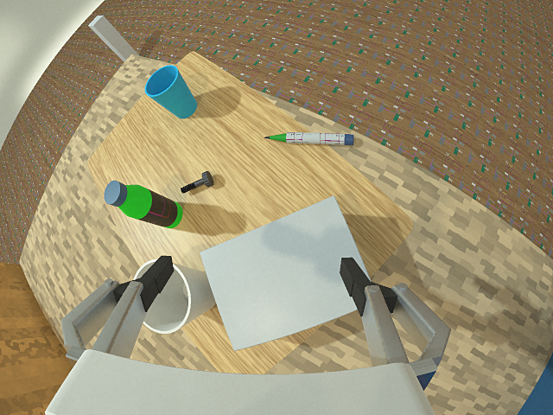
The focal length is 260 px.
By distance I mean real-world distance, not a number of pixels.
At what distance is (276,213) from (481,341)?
0.364 meters

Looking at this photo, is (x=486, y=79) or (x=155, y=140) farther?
(x=486, y=79)

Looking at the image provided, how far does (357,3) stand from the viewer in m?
1.470

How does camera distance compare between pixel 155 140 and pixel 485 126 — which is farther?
pixel 485 126

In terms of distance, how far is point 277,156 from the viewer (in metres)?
0.382

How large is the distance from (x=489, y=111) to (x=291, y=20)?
4.765 feet

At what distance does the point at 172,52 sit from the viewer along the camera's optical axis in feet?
5.589

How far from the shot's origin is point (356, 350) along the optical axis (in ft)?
0.978

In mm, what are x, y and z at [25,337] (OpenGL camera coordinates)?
(-560, -290, -333)

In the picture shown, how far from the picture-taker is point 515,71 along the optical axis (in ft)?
3.637

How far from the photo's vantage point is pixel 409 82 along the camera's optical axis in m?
1.247

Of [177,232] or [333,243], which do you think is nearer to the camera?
[333,243]

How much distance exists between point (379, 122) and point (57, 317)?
149.5 cm

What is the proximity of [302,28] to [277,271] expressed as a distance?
179.8cm

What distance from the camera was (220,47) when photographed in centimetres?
159.0

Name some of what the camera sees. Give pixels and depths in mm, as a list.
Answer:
- bottle [143, 204]: 302 mm
- cup [176, 299]: 340 mm
- marker [314, 138]: 360 mm
- bolt [205, 180]: 373 mm
- box [282, 275]: 254 mm

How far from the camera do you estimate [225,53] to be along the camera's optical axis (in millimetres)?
1566

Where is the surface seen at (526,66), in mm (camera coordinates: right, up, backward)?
(1881, 1062, -1093)
